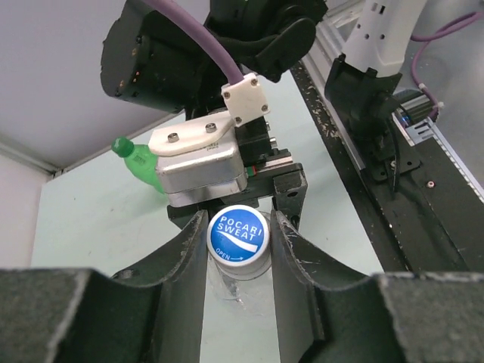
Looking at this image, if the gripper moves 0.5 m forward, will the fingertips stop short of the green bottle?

no

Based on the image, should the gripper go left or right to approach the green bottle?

left

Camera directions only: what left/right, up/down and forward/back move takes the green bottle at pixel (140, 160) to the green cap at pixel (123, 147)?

left: 0.015 m; up: 0.019 m; back: 0.033 m

